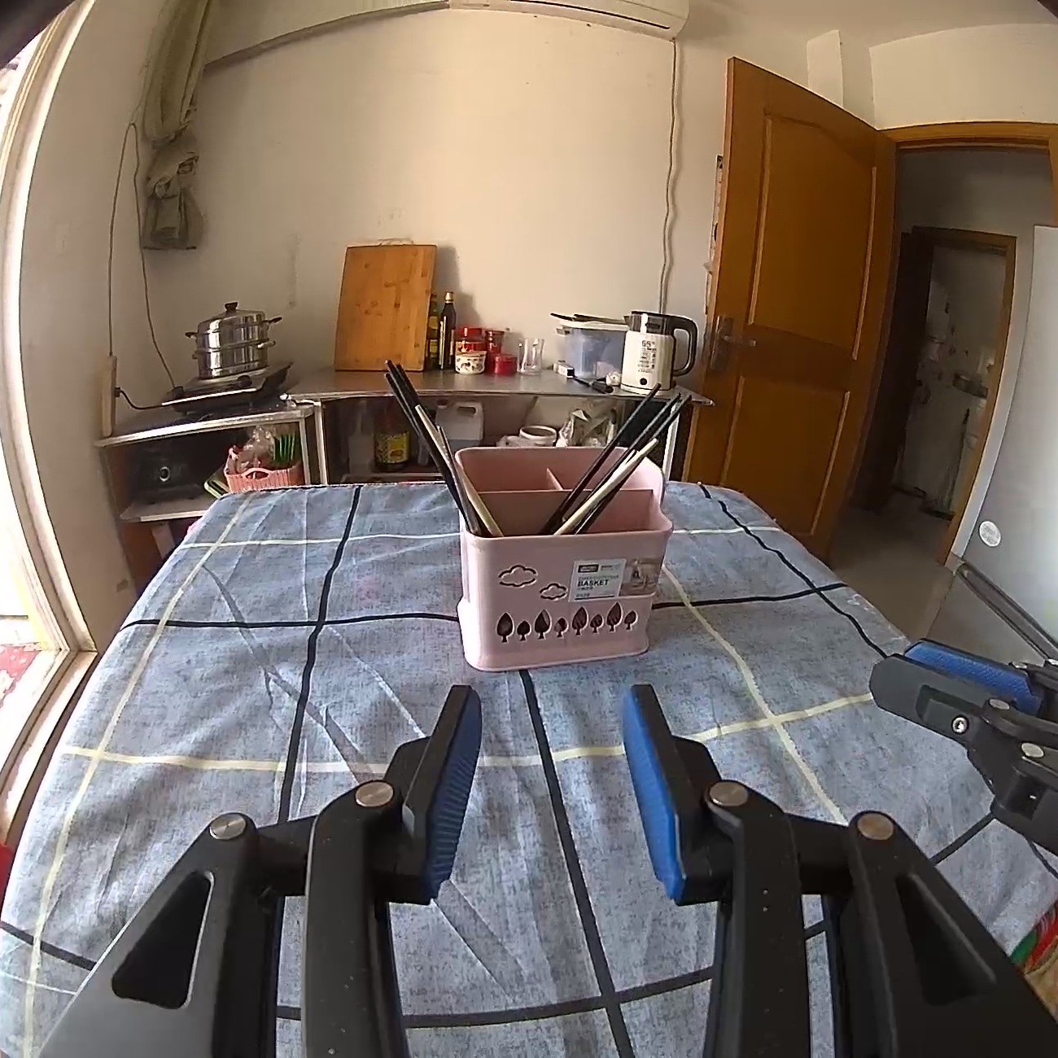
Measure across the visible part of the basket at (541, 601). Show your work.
True span: about 14.4 cm
Edge pixels: (461, 559), (663, 556)
Apparent span = sqrt((663 - 461)^2 + (559 - 556)^2) = 202 px
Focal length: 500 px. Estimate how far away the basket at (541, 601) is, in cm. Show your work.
Depth = focal length * true span / apparent span = 500 * 14.4 / 202 = 35.6 cm
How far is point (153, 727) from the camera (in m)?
0.260
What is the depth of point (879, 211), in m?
1.187
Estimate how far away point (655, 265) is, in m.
1.553
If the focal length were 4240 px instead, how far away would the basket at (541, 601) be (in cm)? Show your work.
Depth = focal length * true span / apparent span = 4240 * 14.4 / 202 = 302.3 cm
